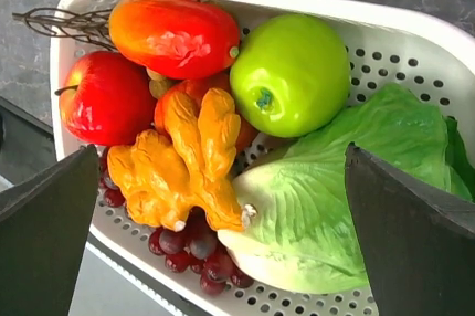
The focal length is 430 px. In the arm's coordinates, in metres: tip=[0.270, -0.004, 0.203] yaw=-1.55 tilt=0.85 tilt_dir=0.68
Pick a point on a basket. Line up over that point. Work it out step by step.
Basket: pixel (409, 48)
Going straight down, the gripper lands at: (378, 77)
Gap right in the image ≈ 0.018 m
Gap up in the image ≈ 0.022 m
Image right, in the arm's axes = (cos(yaw), sin(yaw)) = (cos(-1.55), sin(-1.55)) = (0.021, -1.000)
Image up, in the arm's axes = (-sin(yaw), cos(yaw)) = (1.000, 0.021)
Move = gap right × image right + gap up × image up = 0.018 × (0.021, -1.000) + 0.022 × (1.000, 0.021) = (0.022, -0.018) m
Target = tip + move = (0.270, -0.004) + (0.022, -0.018) = (0.292, -0.022) m
Distance to move = √(0.022² + (-0.018)²) = 0.028 m
Lined up already (within 0.02 m)? 0.028 ≥ 0.02, so no
